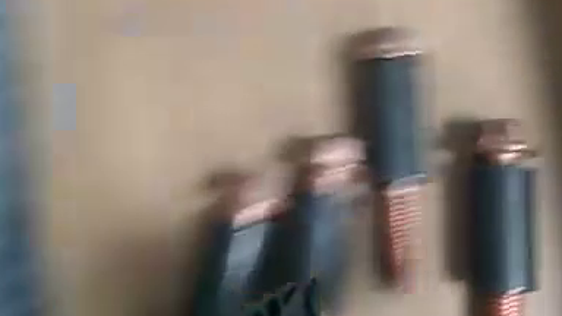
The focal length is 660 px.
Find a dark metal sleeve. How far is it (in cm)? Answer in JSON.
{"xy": [501, 224], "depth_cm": 18.8}
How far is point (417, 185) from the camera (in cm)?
19.3
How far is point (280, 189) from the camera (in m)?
0.193
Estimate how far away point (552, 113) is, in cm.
20.6
